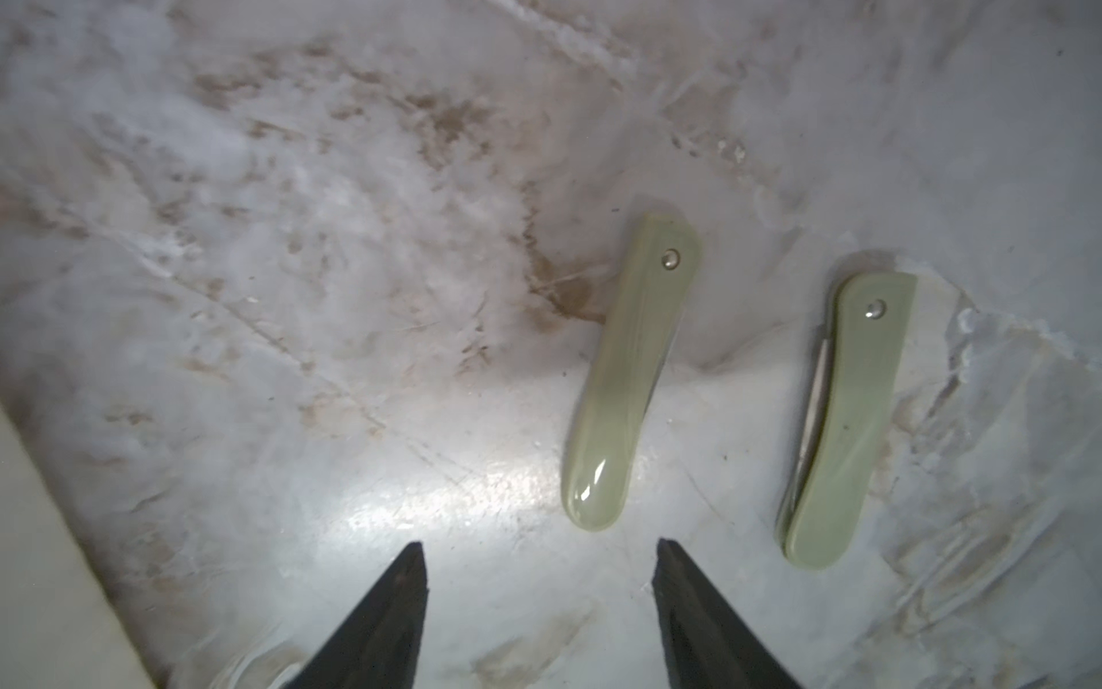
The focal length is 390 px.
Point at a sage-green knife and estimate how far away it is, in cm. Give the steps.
Location: (663, 254)
Opposite edges: (579, 526), (674, 218)
Span in pixels = √((674 − 579)² + (526 − 218)²) = 322 px
Real span ≈ 10.3 cm
Distance = focal length × real span ÷ span in pixels = 390 × 10.3 ÷ 322 = 12.5 cm
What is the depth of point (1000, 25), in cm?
11.1
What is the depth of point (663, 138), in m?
0.117
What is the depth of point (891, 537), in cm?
14.8
